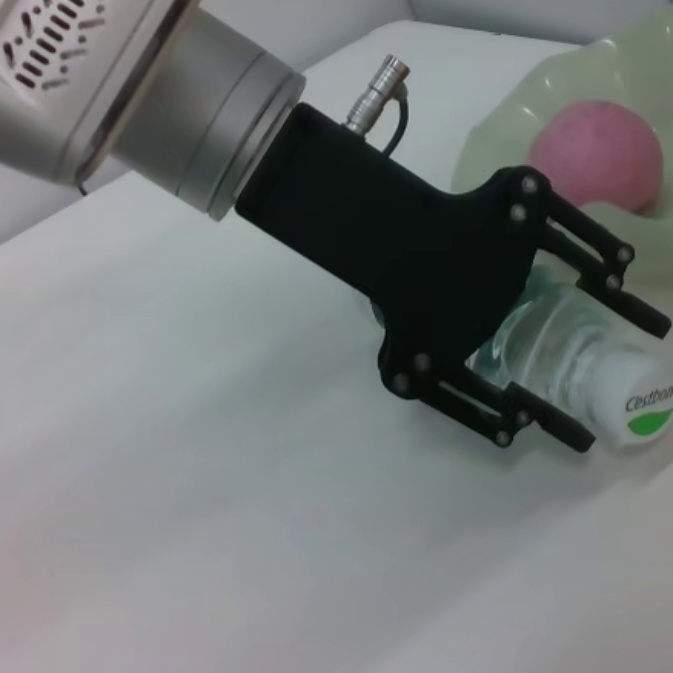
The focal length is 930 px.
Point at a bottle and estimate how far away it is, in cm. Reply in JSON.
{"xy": [553, 346], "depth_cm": 34.0}
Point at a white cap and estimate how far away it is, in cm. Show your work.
Location: (633, 389)
Edges: (610, 439), (651, 358)
Size in pixels = √((651 − 610)² + (439 − 358)²) = 91 px
Actual size ≈ 3.3 cm
Distance = focal length × actual size / size in pixels = 930 × 3.3 / 91 = 33.7 cm
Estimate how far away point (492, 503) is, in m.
0.352
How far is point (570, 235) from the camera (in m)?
0.320
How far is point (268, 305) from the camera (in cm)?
54.3
